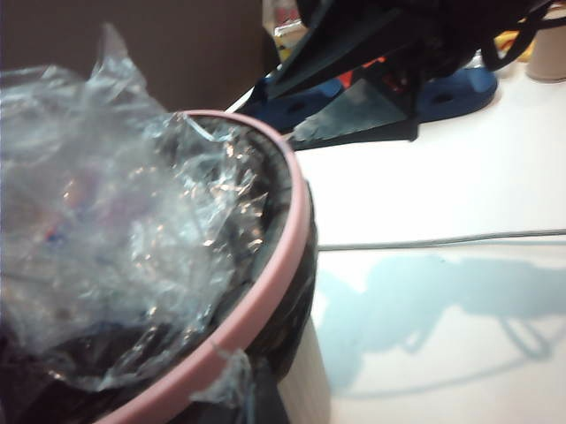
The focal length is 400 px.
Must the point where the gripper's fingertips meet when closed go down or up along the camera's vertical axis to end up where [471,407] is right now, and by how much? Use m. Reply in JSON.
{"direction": "down", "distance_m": 0.131}

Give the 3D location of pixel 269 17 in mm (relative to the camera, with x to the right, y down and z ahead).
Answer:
(-43, -392, 806)

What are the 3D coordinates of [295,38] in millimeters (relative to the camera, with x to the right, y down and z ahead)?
(10, -346, 796)

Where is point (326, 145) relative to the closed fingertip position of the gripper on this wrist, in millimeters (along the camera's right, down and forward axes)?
(32, -80, 155)

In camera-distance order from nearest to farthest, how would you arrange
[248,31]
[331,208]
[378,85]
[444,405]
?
[378,85] → [444,405] → [331,208] → [248,31]

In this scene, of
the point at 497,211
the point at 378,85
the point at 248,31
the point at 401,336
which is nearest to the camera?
the point at 378,85

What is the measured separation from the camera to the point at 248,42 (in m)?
0.834

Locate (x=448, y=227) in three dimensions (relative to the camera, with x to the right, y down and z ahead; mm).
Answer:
(198, 18, 504)

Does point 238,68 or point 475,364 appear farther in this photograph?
point 238,68

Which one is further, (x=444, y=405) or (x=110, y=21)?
(x=110, y=21)

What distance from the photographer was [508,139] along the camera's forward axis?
60.2cm

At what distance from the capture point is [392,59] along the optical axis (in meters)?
0.236

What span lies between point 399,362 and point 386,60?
28.6 cm

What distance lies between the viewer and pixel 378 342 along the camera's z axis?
16.32 inches

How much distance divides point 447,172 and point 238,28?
1.653ft

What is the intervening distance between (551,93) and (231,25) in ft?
1.913

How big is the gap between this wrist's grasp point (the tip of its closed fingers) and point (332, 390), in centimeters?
32.7

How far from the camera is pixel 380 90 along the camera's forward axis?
26.1 centimetres

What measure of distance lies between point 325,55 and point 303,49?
0.038 ft

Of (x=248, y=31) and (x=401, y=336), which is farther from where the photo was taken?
(x=248, y=31)

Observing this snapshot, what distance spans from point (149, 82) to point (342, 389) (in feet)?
1.837

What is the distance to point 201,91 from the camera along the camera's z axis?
2.511ft

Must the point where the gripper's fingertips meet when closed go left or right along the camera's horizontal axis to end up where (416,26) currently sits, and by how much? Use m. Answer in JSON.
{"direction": "right", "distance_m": 0.068}

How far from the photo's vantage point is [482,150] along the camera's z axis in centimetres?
59.7

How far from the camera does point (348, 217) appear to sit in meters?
0.559

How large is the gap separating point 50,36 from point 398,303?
561mm

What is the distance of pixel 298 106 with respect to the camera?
2.399 feet
